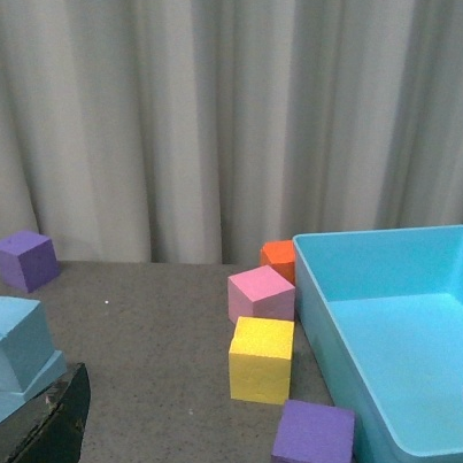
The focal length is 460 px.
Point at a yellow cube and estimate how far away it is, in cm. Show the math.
Pixel: (261, 348)
Opposite edges: (256, 401), (264, 318)
Size in pixels = √((264 − 256)² + (401 − 318)²) = 83 px
True size ≈ 8.2 cm
Distance = focal length × true size ÷ size in pixels = 460 × 8.2 ÷ 83 = 45.4 cm
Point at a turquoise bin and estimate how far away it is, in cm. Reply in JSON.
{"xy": [402, 308], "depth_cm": 59.9}
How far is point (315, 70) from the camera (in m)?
0.610
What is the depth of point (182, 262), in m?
0.730
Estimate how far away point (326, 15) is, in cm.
57.9
